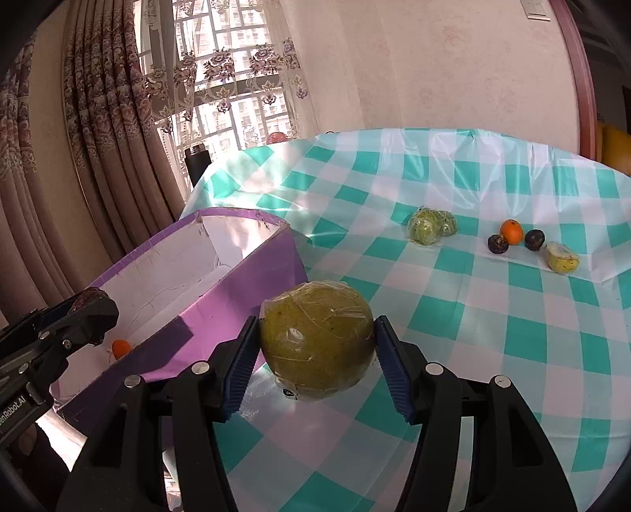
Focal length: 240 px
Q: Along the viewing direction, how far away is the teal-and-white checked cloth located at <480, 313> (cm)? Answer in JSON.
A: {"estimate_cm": 22.9}
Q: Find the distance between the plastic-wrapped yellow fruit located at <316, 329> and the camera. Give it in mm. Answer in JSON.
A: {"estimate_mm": 98}
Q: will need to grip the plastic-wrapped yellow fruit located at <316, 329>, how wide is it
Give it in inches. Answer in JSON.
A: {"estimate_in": 2.1}
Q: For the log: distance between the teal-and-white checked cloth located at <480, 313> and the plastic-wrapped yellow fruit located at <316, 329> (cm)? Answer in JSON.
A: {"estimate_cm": 23.1}
